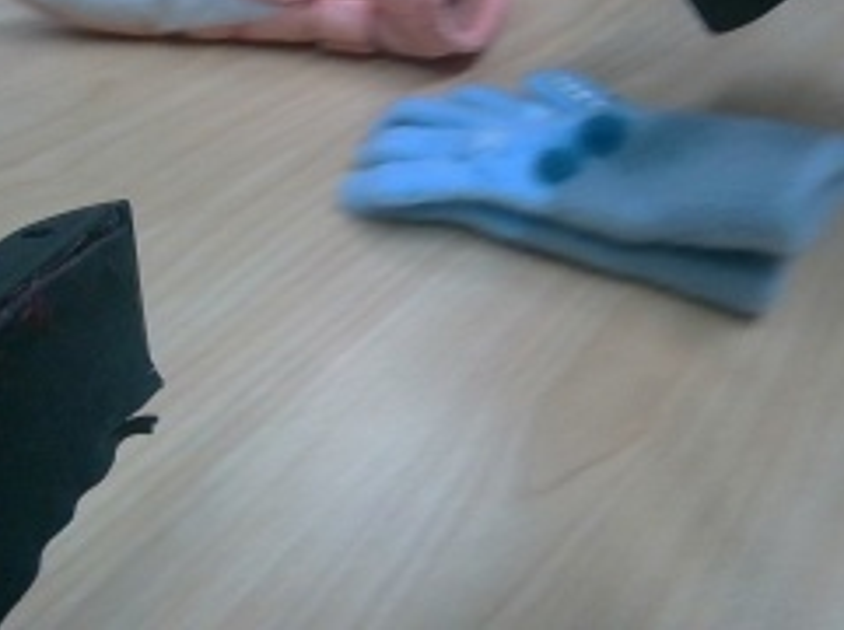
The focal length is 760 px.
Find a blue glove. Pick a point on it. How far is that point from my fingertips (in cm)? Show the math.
Where the fingertips would meet: pixel (502, 261), depth ~ 11.4 cm
Blue glove: pixel (607, 180), depth ~ 20.6 cm
Forward = object depth - fingertip depth = 20.6 - 11.4 = 9.2 cm
Right of the fingertips ~ 3.6 cm
Down from the fingertips ~ -1.6 cm
Straight-line distance = sqrt(forward**2 + right**2 + down**2) = sqrt(9.2**2 + 3.6**2 + (-1.6)**2) = 10.0 cm
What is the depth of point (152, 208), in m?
0.226
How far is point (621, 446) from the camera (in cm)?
16.0
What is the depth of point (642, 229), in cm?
19.5
